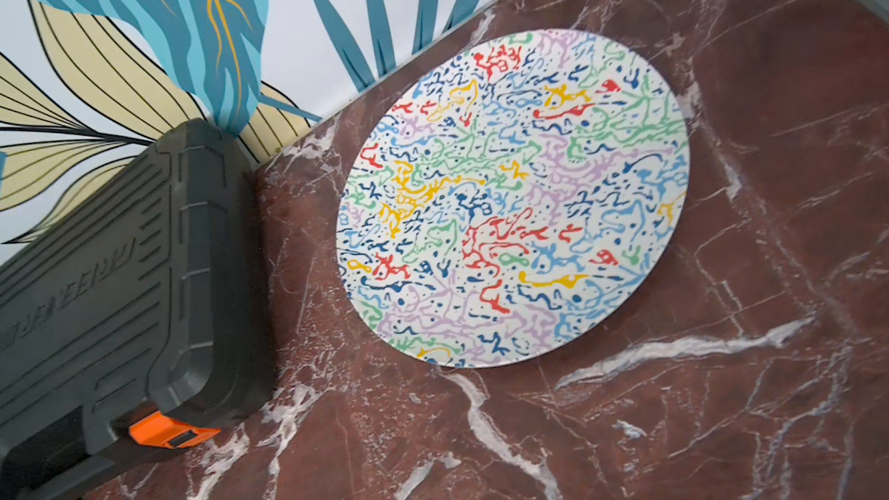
**Width across the plate, please. I need it in centimeters. Number only.**
25.3

**Quick check: how far is the shut black tool case seen at (94, 335) from the plate seen at (511, 197) in centimeters? Number only.**
34.8

